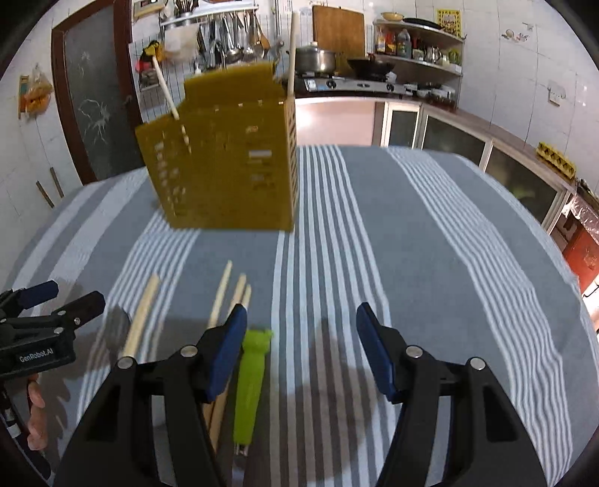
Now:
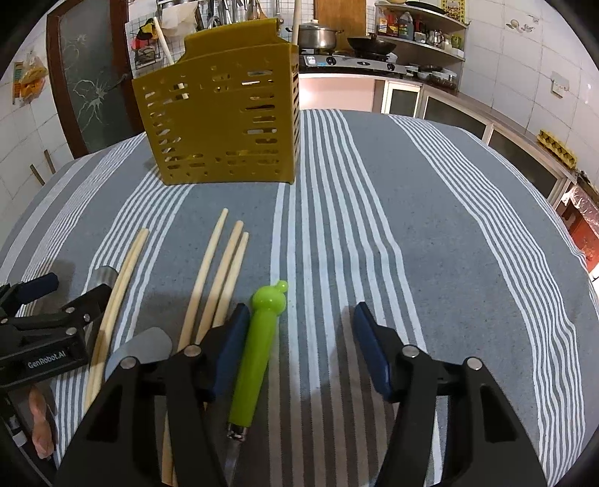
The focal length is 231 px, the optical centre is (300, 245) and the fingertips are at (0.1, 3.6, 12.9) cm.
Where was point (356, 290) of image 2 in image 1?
[346, 345]
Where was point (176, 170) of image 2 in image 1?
[182, 217]
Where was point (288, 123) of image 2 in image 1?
[286, 178]
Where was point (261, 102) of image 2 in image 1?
[259, 159]
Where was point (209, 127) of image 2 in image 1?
[212, 181]
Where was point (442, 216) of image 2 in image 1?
[432, 261]
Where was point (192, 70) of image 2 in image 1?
[194, 126]
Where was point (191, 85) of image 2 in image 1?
[193, 141]
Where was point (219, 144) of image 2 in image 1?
[222, 196]
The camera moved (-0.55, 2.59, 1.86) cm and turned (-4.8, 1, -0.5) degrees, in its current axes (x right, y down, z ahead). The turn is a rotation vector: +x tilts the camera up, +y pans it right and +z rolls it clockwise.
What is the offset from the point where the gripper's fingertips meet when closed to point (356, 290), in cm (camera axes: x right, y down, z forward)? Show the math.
Match in image 1: (346, 345)
Lens distortion: too large to triangulate
Estimated depth ~ 13.5 cm
Right of the camera = (x - centre x) * depth / focal length = (356 - 300) * 13.5 / 231 = 3.3 cm
Down from the camera = (y - centre y) * depth / focal length = (290 - 245) * 13.5 / 231 = 2.6 cm
Offset = (right, down, depth) - fingertips = (3.3, 2.6, 13.5) - (0.1, 3.6, 12.9) = (3.2, -1.0, 0.6) cm
Between the fingers? maybe
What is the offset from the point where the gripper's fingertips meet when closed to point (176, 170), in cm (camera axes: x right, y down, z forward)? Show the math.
Match in image 1: (182, 217)
Lens distortion: too large to triangulate
Estimated depth ~ 20.7 cm
Right of the camera ~ -13.0 cm
Down from the camera ~ -7.8 cm
Offset = (right, down, depth) - fingertips = (-13.0, -7.8, 20.7) - (0.1, 3.6, 12.9) = (-13.1, -11.4, 7.8) cm
Between the fingers? no
